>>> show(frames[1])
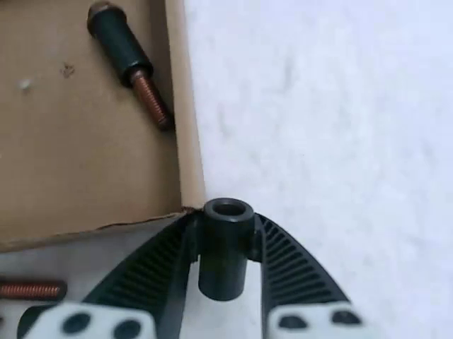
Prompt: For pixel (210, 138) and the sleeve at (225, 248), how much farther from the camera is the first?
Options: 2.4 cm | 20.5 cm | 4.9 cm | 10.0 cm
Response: 4.9 cm

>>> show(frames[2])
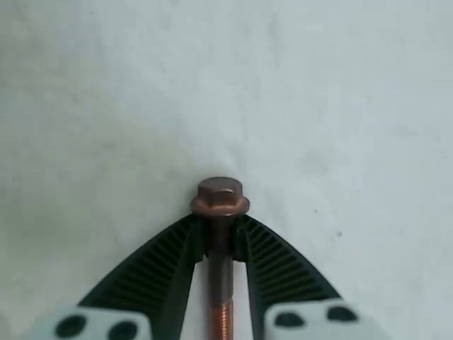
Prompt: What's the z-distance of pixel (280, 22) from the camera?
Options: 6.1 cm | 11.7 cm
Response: 11.7 cm

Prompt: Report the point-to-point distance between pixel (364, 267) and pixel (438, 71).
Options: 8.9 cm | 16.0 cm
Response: 8.9 cm

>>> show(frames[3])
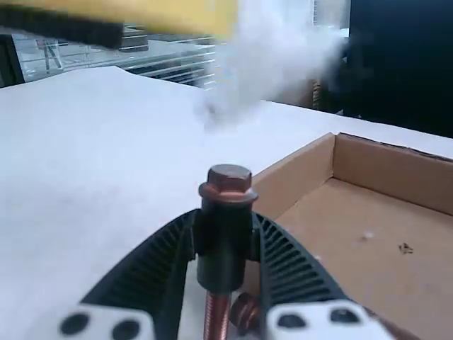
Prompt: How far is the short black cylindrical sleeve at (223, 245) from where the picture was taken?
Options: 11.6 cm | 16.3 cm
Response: 11.6 cm

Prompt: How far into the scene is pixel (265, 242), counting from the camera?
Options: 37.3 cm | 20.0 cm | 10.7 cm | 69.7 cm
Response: 10.7 cm

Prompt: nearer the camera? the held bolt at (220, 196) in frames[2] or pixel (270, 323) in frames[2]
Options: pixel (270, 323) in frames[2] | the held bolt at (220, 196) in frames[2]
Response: pixel (270, 323) in frames[2]

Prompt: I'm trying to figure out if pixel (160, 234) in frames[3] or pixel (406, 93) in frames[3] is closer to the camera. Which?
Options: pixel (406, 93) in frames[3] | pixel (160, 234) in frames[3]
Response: pixel (160, 234) in frames[3]

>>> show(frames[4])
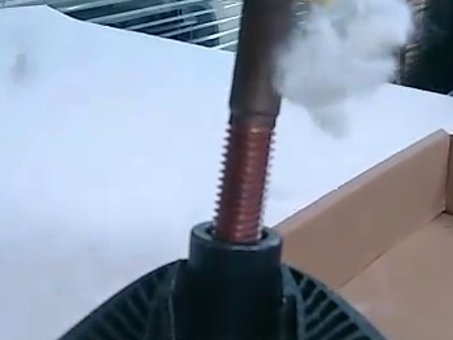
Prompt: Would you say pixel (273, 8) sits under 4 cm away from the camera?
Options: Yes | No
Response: No

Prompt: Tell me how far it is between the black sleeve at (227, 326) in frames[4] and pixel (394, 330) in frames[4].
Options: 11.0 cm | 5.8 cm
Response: 11.0 cm

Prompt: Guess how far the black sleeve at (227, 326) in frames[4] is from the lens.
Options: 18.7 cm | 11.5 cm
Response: 11.5 cm

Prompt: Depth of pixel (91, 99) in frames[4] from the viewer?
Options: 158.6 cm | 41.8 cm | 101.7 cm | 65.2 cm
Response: 41.8 cm

